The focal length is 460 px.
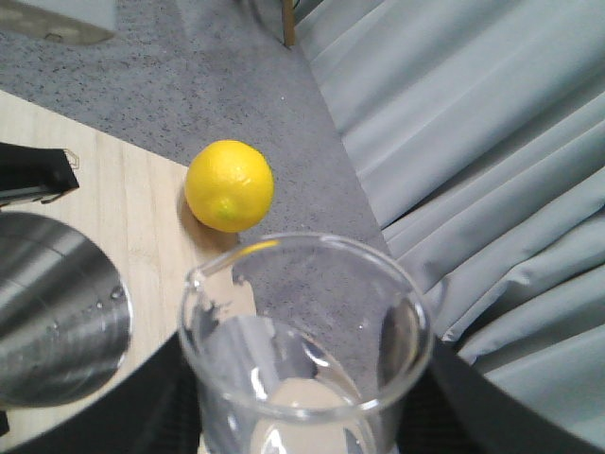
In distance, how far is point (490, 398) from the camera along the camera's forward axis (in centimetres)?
7.6

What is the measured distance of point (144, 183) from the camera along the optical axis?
33.5 centimetres

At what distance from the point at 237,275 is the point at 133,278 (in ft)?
0.640

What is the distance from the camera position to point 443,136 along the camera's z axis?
25.32 inches

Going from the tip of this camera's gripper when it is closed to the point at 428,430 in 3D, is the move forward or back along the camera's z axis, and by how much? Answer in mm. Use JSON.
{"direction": "back", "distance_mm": 30}

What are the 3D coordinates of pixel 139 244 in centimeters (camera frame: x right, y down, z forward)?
(-10.8, 1.8, 30.1)

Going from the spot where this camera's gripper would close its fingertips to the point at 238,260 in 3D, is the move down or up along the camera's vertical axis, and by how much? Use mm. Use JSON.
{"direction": "up", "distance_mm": 21}

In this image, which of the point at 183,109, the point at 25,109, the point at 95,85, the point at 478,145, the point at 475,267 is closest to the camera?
the point at 25,109

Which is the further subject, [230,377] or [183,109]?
[183,109]

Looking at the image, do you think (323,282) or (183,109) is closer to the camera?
(323,282)

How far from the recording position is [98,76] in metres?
0.397

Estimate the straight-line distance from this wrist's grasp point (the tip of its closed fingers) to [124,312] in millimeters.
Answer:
48

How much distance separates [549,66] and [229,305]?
1.943ft

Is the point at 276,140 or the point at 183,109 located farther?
the point at 276,140

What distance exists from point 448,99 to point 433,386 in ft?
2.141

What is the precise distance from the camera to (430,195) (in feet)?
2.193

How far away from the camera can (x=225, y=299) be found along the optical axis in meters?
0.111

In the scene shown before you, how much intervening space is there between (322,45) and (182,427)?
850mm

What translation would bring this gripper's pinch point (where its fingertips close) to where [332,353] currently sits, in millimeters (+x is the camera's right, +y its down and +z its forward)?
(6, 4, 3)

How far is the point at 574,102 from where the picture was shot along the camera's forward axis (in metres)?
0.573

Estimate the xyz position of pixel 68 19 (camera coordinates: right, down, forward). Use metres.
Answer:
(-0.062, -0.052, 0.122)

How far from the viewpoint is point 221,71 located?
1.895 feet

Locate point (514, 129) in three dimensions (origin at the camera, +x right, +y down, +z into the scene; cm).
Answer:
(27.1, -11.3, 60.4)

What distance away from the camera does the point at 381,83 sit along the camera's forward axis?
75.1 centimetres

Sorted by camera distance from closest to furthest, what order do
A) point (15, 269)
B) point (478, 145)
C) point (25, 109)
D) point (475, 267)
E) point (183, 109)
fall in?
point (15, 269)
point (25, 109)
point (183, 109)
point (475, 267)
point (478, 145)

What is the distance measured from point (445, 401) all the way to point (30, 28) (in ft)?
0.436
